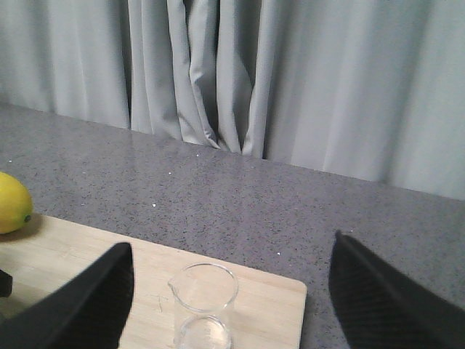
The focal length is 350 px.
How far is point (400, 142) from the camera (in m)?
0.603
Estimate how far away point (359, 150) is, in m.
0.614
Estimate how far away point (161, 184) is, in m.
0.551
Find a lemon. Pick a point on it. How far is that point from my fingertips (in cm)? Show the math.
Where the fingertips would meet: at (237, 263), depth ~ 11.7 cm
Lemon: at (15, 196), depth ~ 36.9 cm
Ahead = object depth - fingertip depth = 36.9 - 11.7 = 25.2 cm
Right of the fingertips ~ -22.6 cm
Down from the fingertips ~ -0.1 cm
Straight-line distance = sqrt(ahead**2 + right**2 + down**2) = sqrt(25.2**2 + (-22.6)**2 + (-0.1)**2) = 33.8 cm
